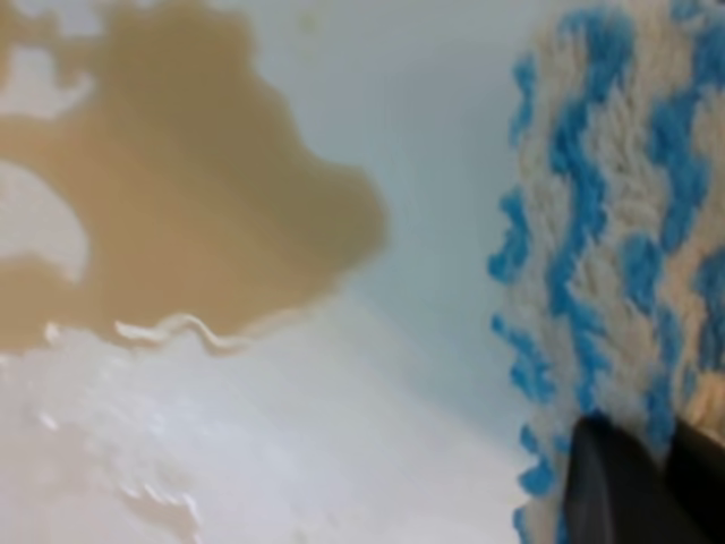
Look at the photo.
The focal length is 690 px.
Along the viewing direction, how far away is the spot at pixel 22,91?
0.174 m
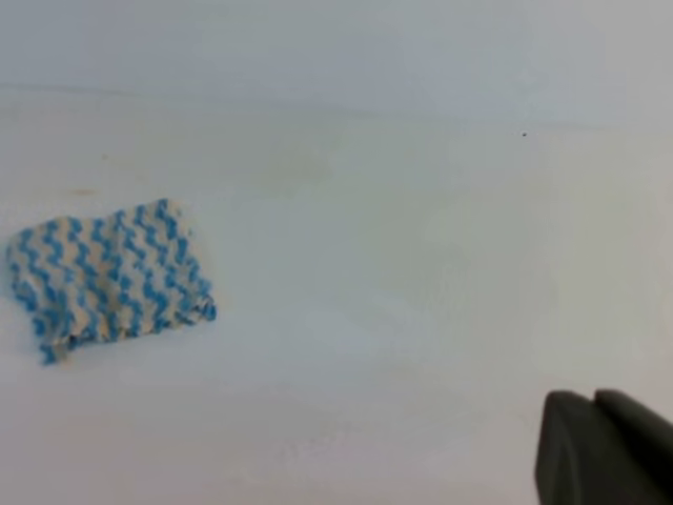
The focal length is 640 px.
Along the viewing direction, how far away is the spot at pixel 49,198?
0.414 m
